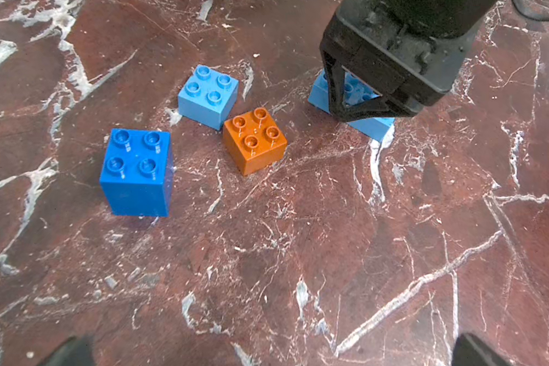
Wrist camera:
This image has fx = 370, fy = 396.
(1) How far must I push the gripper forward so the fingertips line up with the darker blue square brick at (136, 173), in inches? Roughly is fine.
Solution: ~4 inches
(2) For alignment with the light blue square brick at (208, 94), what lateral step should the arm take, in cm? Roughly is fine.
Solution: left by 4 centimetres
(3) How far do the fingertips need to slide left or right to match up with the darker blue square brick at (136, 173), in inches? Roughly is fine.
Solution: left by 3 inches
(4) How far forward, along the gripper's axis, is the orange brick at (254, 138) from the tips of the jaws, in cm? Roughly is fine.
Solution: ~15 centimetres
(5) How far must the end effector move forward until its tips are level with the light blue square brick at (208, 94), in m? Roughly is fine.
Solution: ~0.17 metres
